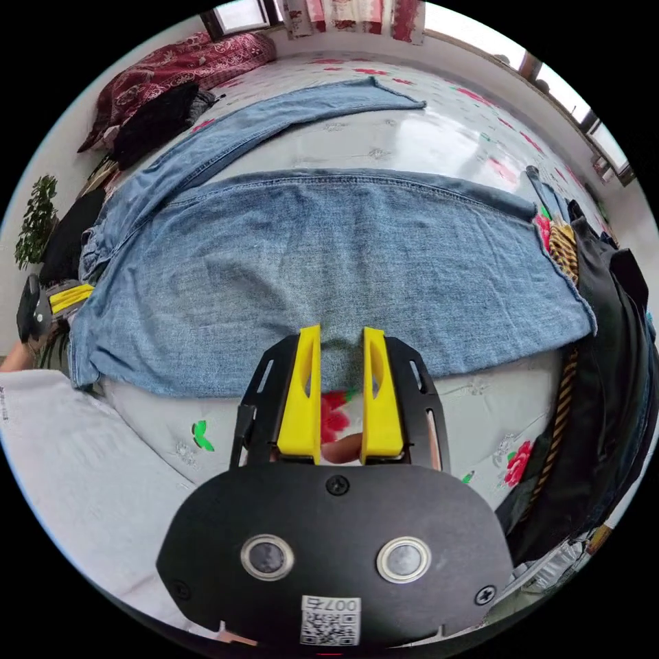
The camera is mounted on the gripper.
How far off is the point at (465,261) from whoever took this picture? 148 mm.
Range to the point at (422,295)? 143 mm.
Is the point at (413,325) less than 60 mm out from the lens? No.
Please report the distance between the lens and the point at (472,303). 143 mm.
Checking: how far is the point at (440,285) from my camera right now? 144 mm.
